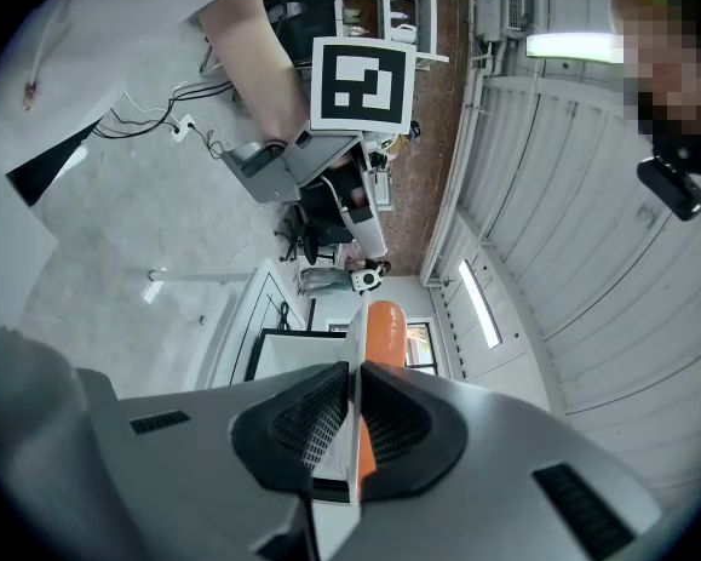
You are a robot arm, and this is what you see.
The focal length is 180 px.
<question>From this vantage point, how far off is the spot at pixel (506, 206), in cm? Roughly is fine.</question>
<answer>166 cm.</answer>
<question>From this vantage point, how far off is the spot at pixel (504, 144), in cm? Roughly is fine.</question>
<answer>145 cm.</answer>
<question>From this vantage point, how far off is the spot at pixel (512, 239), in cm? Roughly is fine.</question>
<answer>164 cm.</answer>
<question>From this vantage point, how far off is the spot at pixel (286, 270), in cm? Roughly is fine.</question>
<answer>267 cm.</answer>
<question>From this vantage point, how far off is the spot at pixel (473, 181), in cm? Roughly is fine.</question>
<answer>223 cm.</answer>
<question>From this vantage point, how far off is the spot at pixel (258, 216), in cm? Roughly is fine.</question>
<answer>187 cm.</answer>
